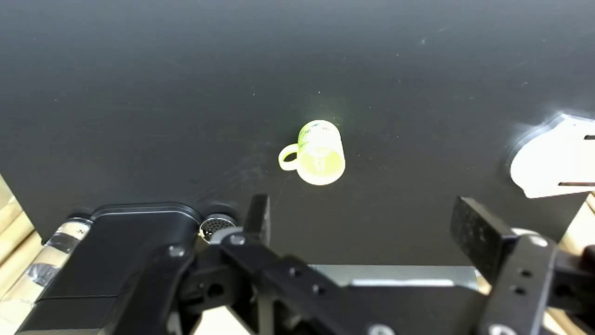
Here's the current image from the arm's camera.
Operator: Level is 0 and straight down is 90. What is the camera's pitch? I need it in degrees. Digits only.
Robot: 55
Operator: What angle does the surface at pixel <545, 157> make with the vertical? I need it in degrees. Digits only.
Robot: 85
